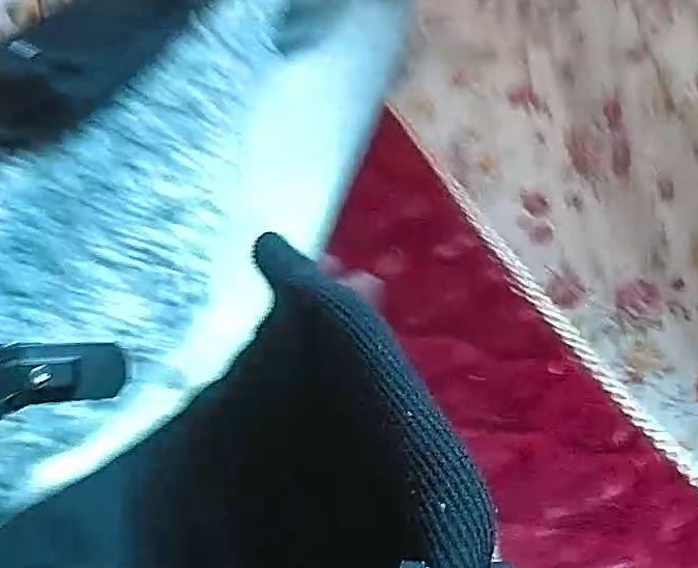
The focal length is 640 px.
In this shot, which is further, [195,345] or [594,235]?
[594,235]

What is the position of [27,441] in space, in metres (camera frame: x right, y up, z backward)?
(-0.157, -0.067, -0.274)

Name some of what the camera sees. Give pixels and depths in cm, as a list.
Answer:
- cream floral-print sofa cover (696, 49): 36.9 cm

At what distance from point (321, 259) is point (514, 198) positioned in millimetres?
150

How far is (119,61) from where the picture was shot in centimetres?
32.5

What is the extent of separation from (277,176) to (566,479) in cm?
22.0

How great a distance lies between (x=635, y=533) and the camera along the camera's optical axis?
0.220 metres

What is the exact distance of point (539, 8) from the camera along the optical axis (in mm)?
503

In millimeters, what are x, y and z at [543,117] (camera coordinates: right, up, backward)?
(142, 131, -461)

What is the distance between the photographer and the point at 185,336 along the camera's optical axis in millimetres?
313

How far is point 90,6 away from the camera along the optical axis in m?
0.372

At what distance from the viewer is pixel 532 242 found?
0.418 m

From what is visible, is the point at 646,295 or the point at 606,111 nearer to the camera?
the point at 646,295

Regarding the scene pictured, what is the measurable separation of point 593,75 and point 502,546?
35.7 centimetres

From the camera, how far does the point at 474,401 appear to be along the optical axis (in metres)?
0.301

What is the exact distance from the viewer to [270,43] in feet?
1.340

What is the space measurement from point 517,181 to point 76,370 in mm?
335

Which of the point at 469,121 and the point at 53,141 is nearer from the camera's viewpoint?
the point at 53,141
